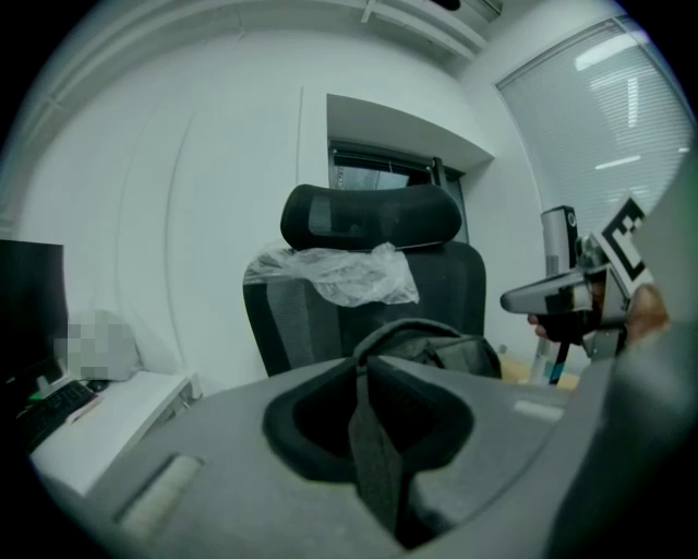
- Where along the depth axis is the bag near [442, 347], counting from the camera? Report lengths in centimeters.
- The picture puts the bag near [442, 347] at a depth of 19.4 centimetres.
- What depth would a depth sensor at the camera report for the point at [299, 294]? Report lengths in centimeters.
- The estimated depth of the point at [299, 294] from the camera is 27.9 centimetres.
- Distance from camera to the point at [423, 337]: does it exceed 50 centimetres?
- No
- If you stretched a string from the bag near [442, 347] straight to the point at [423, 337], how long would it be? Report lengths in centimeters.
- distance from the bag near [442, 347] to the point at [423, 337] is roughly 2.9 centimetres
